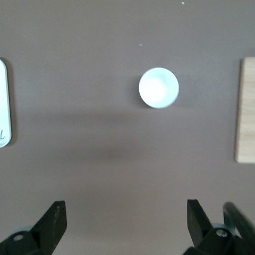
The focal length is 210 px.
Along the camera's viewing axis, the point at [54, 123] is 51 centimeters out.
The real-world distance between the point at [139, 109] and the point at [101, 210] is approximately 28 centimeters.
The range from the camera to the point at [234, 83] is 45 centimeters.
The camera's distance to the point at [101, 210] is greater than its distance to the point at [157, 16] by 8 centimeters.
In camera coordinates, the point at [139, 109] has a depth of 48 centimeters.
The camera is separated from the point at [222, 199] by 49 centimeters.
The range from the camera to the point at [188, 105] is 47 centimeters.
